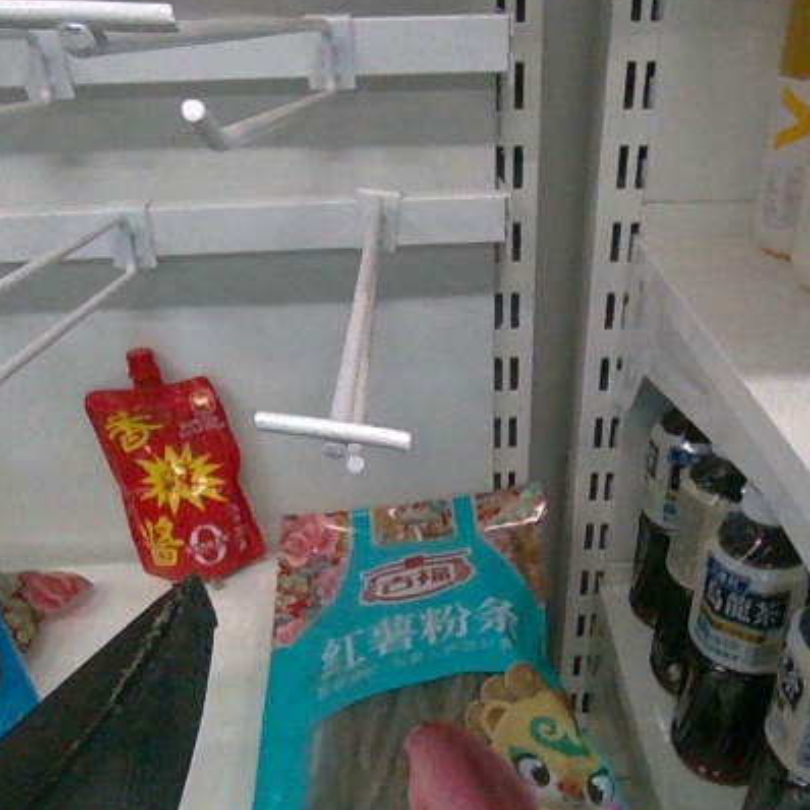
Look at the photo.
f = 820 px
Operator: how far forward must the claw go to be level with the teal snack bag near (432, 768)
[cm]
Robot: 19 centimeters.
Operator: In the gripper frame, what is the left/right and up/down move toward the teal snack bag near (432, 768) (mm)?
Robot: Left: 26 millimeters / down: 285 millimeters.
